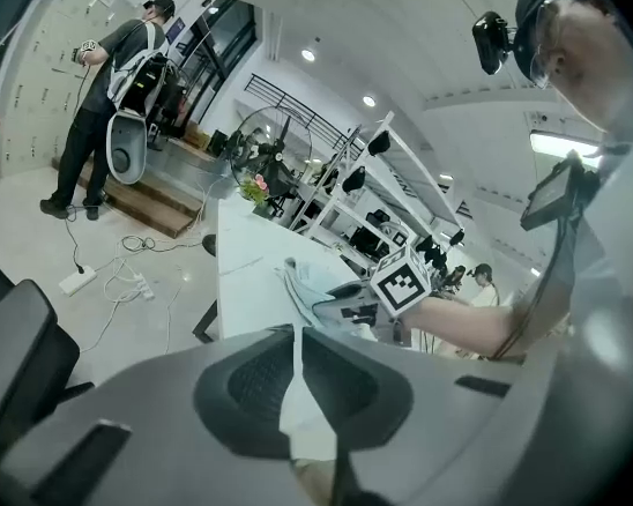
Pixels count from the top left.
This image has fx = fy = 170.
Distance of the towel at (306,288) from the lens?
0.427 metres
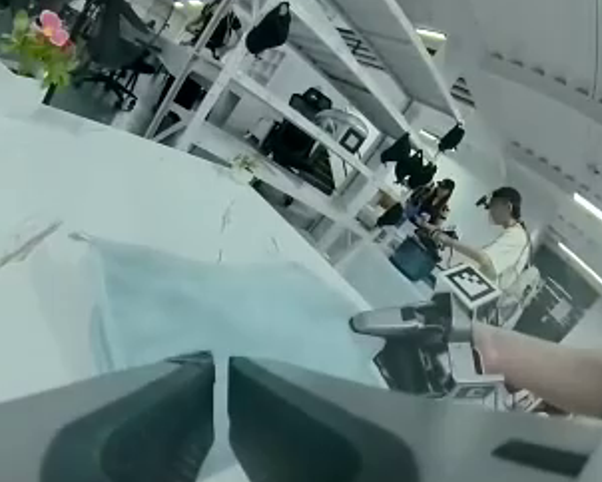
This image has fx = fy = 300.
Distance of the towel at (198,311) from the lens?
0.285 metres
